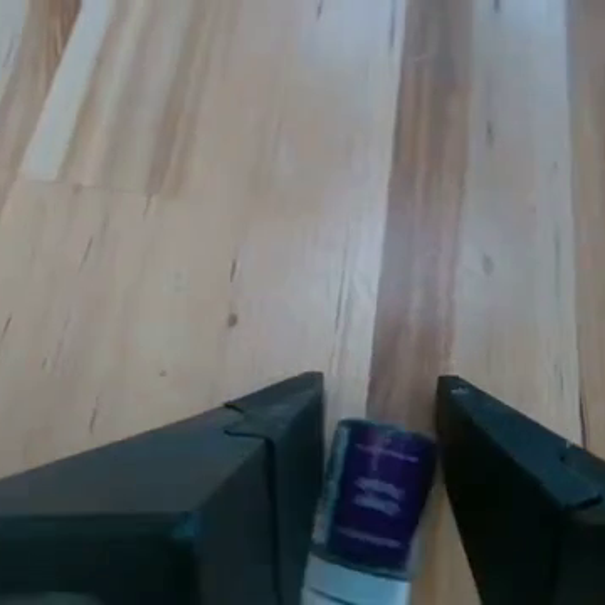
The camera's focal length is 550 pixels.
- Sideways and up-down adjustment to point the claw at the bottle at 372,489 (centimeters)?
- Left by 0.5 centimetres / down by 0.0 centimetres
- Checking: how far is the bottle at 372,489 from my camera right now (centimeters)?
- Roughly 8.3 centimetres
